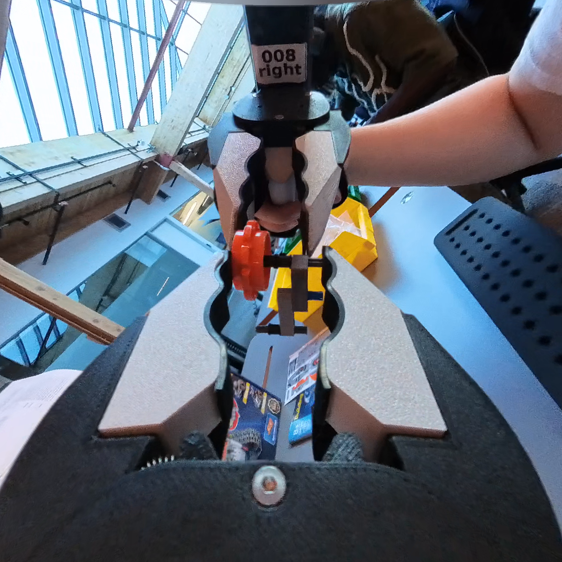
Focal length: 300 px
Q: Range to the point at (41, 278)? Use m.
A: 4.470 m.
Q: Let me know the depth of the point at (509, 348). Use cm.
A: 30.4 cm.
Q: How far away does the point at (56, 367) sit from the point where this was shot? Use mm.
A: 3839 mm.
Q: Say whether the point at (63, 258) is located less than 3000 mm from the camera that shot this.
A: No.
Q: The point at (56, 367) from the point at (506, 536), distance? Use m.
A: 4.926 m.
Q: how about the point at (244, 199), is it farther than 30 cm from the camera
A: No.
